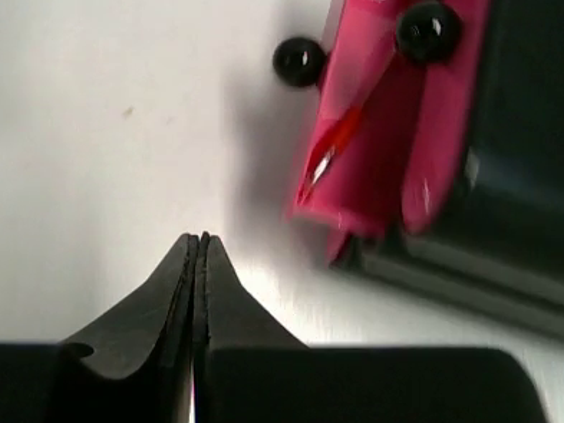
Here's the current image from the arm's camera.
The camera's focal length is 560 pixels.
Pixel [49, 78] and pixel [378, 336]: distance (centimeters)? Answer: 28.9cm.
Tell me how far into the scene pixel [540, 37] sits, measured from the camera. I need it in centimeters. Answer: 23.8cm.
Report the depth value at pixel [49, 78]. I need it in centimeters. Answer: 38.1cm.
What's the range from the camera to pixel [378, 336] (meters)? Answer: 0.386m.
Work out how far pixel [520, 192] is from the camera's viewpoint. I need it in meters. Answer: 0.223m.
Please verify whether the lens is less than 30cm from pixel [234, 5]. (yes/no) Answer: No.
